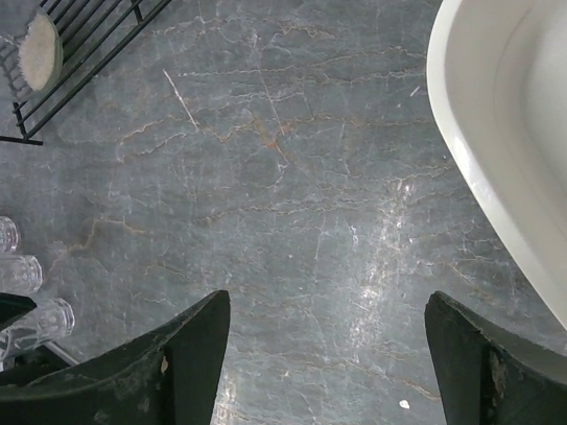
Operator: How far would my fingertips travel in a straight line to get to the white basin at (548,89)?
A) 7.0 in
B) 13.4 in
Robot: A) 7.0 in
